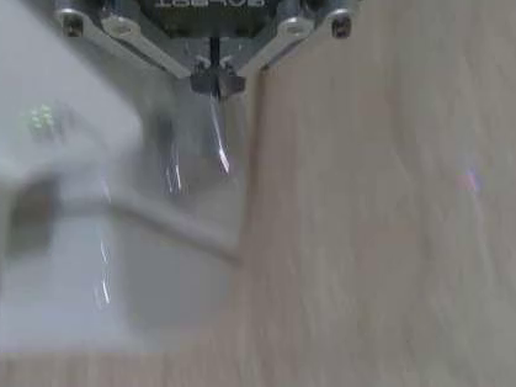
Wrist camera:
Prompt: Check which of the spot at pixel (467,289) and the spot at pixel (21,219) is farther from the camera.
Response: the spot at pixel (467,289)

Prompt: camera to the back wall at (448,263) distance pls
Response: 11.8 inches

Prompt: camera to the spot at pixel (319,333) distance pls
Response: 13.1 inches

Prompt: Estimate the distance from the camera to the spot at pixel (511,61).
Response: 11.9 inches

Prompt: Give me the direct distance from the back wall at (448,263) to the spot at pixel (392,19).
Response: 6.3 inches

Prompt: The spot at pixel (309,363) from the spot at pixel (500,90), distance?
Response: 8.4 inches

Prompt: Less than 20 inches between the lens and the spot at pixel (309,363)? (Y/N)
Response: Y

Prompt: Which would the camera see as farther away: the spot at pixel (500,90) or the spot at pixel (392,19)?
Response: the spot at pixel (392,19)

